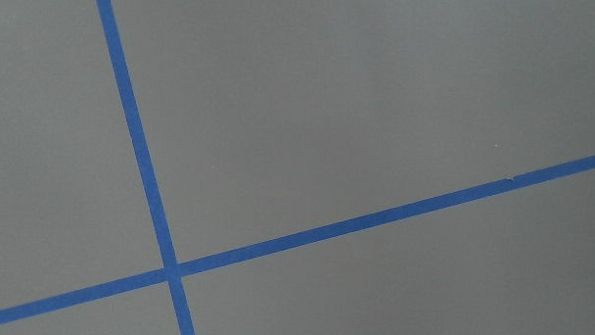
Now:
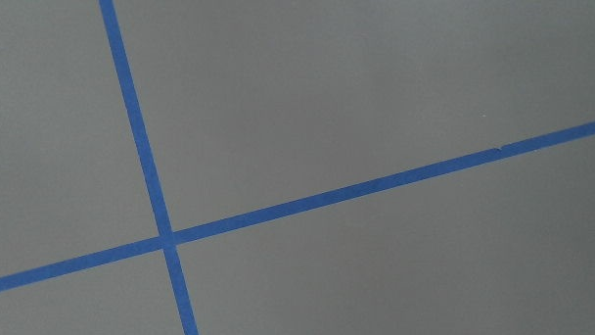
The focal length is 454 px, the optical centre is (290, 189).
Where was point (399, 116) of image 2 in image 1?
[410, 145]
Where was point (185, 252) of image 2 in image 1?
[190, 284]
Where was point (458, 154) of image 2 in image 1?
[469, 184]
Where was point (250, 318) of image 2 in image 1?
out of view
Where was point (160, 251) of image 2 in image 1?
[165, 283]
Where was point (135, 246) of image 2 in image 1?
[139, 278]
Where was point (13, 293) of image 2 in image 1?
[15, 325]
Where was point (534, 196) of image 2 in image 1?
[546, 228]
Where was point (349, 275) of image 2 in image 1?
[358, 308]
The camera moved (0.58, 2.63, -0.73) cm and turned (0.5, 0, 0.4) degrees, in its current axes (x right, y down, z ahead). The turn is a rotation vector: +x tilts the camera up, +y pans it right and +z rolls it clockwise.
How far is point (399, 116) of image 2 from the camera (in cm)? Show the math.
Match in image 1: (410, 145)
Lens distortion: small
Without the rotation = (410, 145) rotated by (-0.5, 0, -0.4) degrees = (410, 148)
Parallax in y = 148 - 116 = 32 px
Pixels from centre = 148 - 189 = -41 px
Depth = (focal length * move down - pixels from centre * move ahead) / parallax = (454 * 2.63 - (-41) * (-0.73)) / 32 = (1194.02 - 29.93) / 32 = 1164.09 / 32 = 36.4 cm
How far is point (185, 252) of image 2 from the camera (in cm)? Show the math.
Match in image 1: (190, 284)
Lens distortion: small
Without the rotation = (190, 284) rotated by (-0.5, 0, -0.4) degrees = (190, 289)
Parallax in y = 289 - 252 = 37 px
Pixels from centre = 289 - 189 = 100 px
Depth = (focal length * move down - pixels from centre * move ahead) / parallax = (454 * 2.63 - 100 * (-0.73)) / 37 = (1194.02 - (-73)) / 37 = 1267.02 / 37 = 34.2 cm
